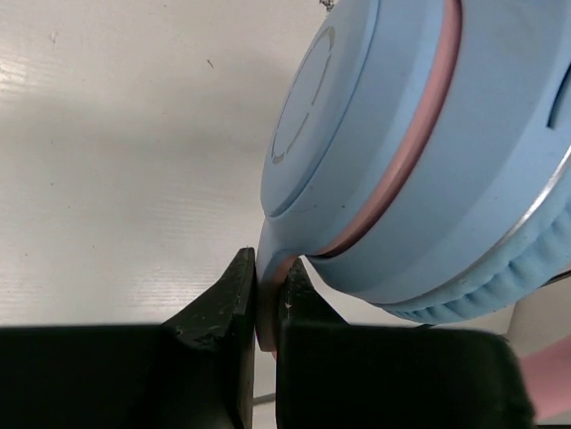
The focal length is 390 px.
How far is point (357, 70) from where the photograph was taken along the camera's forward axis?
0.082m

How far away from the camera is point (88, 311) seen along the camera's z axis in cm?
28.3

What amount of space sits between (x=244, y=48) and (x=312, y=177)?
0.829ft

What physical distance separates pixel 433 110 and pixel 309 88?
0.046 meters

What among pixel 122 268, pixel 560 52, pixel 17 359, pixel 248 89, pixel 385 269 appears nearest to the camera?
pixel 17 359

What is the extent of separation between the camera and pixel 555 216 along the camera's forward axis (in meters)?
0.069

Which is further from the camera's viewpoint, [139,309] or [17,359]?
[139,309]

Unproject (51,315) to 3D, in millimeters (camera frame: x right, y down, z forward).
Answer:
(-163, 71, 270)

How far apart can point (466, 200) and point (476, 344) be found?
44 mm

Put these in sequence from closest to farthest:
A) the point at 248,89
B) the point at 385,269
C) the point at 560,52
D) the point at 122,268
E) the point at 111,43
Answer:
the point at 560,52, the point at 385,269, the point at 111,43, the point at 122,268, the point at 248,89

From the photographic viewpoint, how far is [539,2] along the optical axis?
68 mm

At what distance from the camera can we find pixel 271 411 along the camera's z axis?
0.197ft

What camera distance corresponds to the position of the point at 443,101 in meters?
0.074

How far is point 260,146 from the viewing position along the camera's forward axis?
0.338 metres

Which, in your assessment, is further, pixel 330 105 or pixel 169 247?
pixel 169 247

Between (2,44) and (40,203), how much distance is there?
95mm

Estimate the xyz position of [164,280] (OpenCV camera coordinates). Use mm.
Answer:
(-97, 53, 311)

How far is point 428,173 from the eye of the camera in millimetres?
76

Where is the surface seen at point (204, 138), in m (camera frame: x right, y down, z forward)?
(-0.063, -0.060, 0.305)

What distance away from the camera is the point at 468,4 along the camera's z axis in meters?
0.075

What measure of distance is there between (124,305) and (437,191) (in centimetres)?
28.0

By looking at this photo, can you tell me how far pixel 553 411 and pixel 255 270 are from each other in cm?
16.0

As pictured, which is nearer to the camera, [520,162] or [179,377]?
[179,377]
